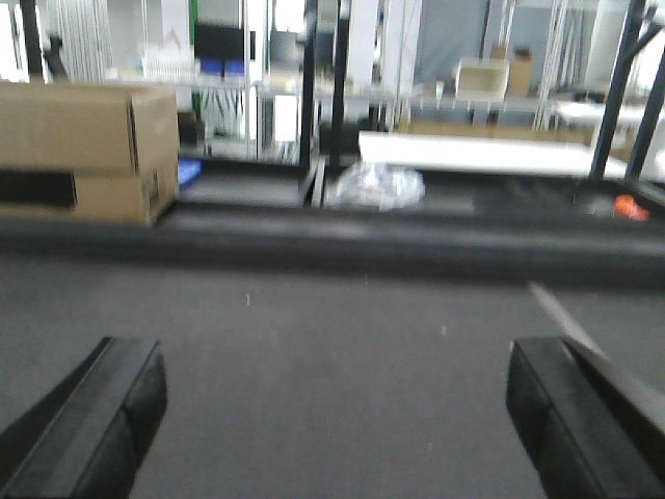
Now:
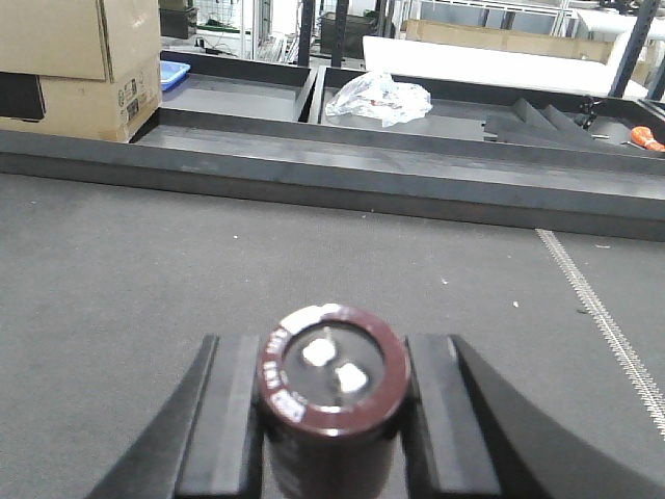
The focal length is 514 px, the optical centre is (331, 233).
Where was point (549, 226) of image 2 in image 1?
[539, 280]
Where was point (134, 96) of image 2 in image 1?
[155, 187]
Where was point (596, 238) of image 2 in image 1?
[585, 290]
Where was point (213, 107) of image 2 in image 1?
[223, 201]
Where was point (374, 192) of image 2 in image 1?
[373, 256]
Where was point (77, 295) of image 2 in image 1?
hidden
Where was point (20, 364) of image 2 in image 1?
hidden
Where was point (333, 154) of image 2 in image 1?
[334, 229]
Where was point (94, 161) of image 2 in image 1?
[119, 241]
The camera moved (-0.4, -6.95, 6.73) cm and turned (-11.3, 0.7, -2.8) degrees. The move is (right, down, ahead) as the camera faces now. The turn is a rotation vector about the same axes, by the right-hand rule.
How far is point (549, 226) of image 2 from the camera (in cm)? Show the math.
Same point in image 1: (539, 280)
Lens distortion: small
Corrected for the turn = (539, 280) rotated by (11.3, -0.7, 2.8) degrees = (532, 188)
Shift in y = 188 − 226 = -38 px
Pixels from centre = 188 − 233 = -45 px
Depth = (focal length × move down − pixels from centre × move ahead) ÷ shift = (514 × (-6.95) − (-45) × 6.73) ÷ (-38) = (-3572.3 − (-302.85)) ÷ (-38) = -3269.45 ÷ (-38) = 86.0 cm
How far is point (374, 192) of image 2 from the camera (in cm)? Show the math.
Same point in image 1: (373, 256)
Lens distortion: small
Corrected for the turn = (373, 256) rotated by (11.3, -0.7, 2.8) degrees = (368, 156)
Shift in y = 156 − 192 = -36 px
Pixels from centre = 156 − 233 = -77 px
Depth = (focal length × move down − pixels from centre × move ahead) ÷ shift = (514 × (-6.95) − (-77) × 6.73) ÷ (-36) = (-3572.3 − (-518.21)) ÷ (-36) = -3054.09 ÷ (-36) = 84.8 cm
